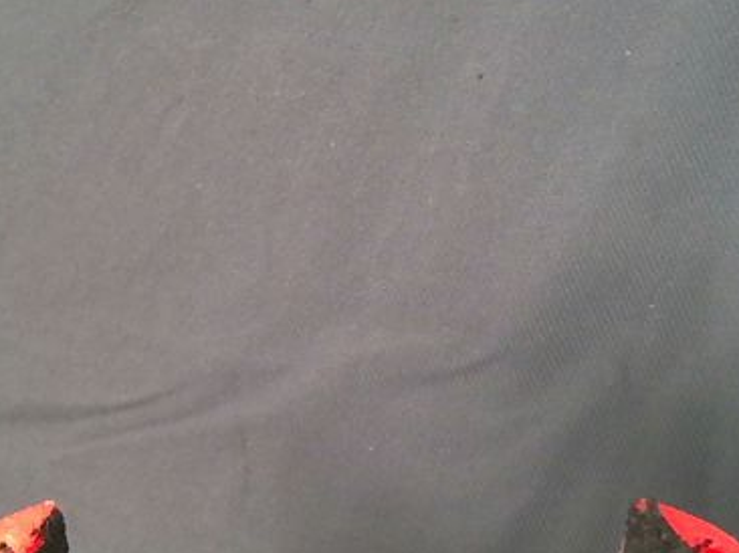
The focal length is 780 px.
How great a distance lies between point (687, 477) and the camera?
0.17 metres

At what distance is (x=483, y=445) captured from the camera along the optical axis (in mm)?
174

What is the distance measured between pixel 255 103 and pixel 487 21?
0.168 ft

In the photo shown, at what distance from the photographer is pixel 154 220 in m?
0.18

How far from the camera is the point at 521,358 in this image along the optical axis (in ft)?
0.56

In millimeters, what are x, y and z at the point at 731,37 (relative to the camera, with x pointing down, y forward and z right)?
(-46, 164, 70)

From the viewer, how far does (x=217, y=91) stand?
17.4 centimetres

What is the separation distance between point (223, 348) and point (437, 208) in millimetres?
58

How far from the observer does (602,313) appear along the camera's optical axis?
0.17m

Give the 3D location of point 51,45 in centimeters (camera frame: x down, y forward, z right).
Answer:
(-5.3, 17.7, -7.3)

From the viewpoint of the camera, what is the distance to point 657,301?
0.17 m

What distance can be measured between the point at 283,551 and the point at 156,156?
98 millimetres

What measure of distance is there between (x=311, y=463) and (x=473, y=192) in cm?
7.1

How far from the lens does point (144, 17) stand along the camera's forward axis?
0.17 meters

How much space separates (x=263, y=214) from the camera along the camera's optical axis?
0.575ft

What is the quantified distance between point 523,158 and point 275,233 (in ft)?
0.18

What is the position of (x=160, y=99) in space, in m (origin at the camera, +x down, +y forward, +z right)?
(-0.040, 0.176, -0.047)

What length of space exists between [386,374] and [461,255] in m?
0.03
